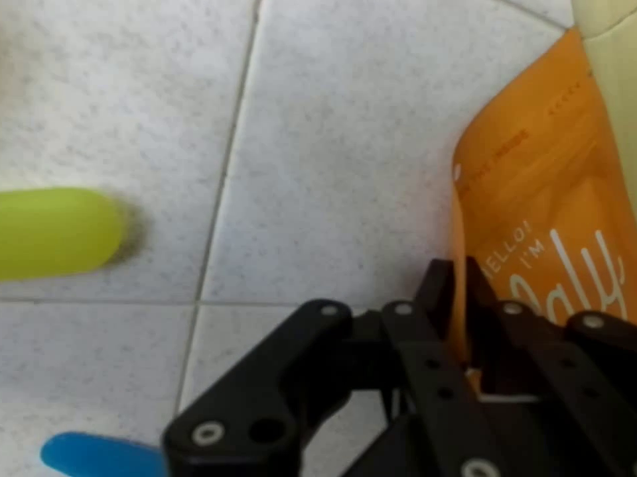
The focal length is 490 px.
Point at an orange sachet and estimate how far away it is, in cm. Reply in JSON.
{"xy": [545, 179], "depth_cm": 16.9}
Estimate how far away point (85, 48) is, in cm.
10.9
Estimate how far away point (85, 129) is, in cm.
11.5
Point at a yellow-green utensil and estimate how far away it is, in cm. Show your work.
Position in the image: (28, 234)
Edges: (29, 189), (37, 277)
Apparent size = √((37 - 29)² + (277 - 189)²) = 88 px
Physical size ≈ 2.1 cm
Distance = focal length × physical size / apparent size = 490 × 2.1 / 88 = 11.7 cm
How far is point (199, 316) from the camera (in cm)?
14.7
